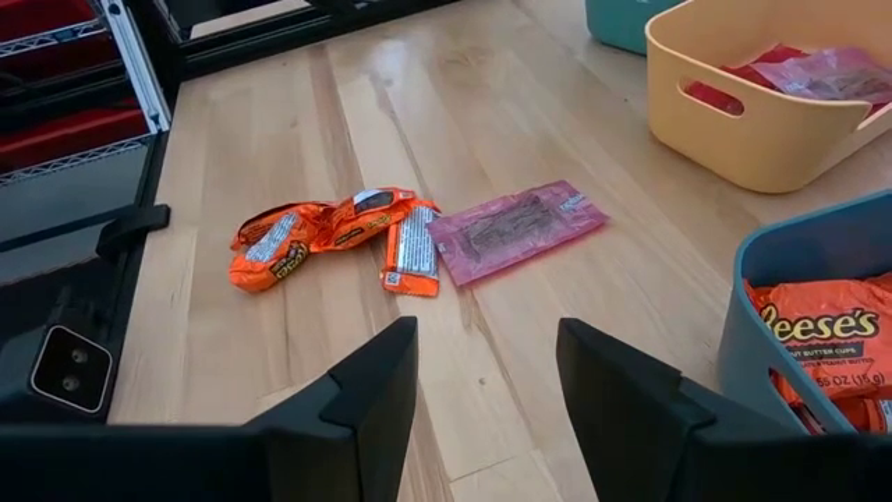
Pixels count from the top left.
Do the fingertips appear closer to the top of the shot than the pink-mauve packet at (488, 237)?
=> no
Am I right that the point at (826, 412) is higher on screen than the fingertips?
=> no
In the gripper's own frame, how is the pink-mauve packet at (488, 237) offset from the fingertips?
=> right: 1.7 centimeters, down: 4.3 centimeters, forward: 19.8 centimeters
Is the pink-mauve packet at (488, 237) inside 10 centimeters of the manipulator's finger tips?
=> no
